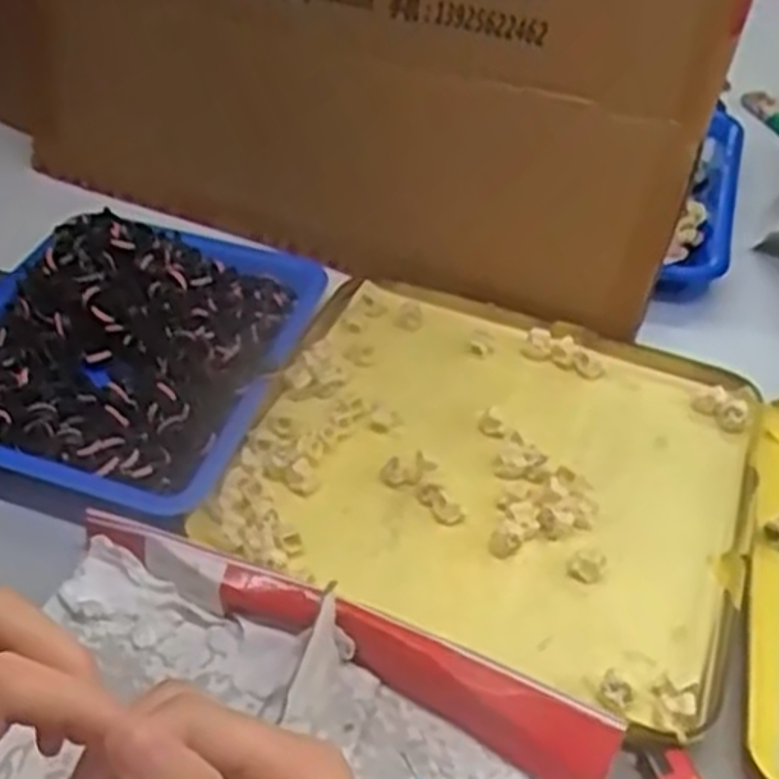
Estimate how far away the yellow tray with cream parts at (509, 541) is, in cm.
51.5
